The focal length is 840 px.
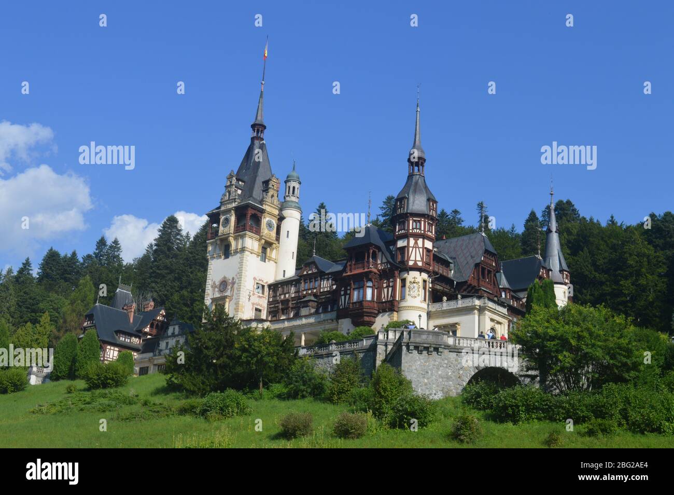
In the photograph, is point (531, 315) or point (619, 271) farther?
point (619, 271)

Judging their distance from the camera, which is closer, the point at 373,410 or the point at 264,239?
the point at 373,410

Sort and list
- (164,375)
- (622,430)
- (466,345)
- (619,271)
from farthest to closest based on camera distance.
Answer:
1. (619,271)
2. (164,375)
3. (466,345)
4. (622,430)

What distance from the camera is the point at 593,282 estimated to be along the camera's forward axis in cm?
7400

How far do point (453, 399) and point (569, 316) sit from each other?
7140 mm

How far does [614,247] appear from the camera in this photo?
7475 centimetres

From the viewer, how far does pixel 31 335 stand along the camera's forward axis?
72375mm

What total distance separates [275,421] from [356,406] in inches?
164

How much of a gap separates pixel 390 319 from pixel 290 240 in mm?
19777

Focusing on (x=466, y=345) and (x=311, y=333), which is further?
(x=311, y=333)

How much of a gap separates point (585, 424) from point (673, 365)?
29.9 feet

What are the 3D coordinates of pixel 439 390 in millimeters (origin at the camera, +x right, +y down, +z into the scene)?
(5277, 7387, 43156)

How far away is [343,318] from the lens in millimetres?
63875

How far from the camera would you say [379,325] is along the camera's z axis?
61.5 metres

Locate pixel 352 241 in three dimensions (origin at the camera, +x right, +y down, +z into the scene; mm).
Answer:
(1180, -500, 64625)

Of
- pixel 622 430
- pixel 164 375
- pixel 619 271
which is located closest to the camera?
pixel 622 430

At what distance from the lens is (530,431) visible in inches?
1436

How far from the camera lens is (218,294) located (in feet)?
248

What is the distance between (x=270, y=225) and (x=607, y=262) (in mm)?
30368

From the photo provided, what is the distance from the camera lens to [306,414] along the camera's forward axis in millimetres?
37938

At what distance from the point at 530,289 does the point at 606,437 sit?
77.1ft

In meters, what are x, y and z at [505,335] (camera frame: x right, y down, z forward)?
(12.30, 6.42, 61.22)

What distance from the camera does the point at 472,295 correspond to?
61812 millimetres
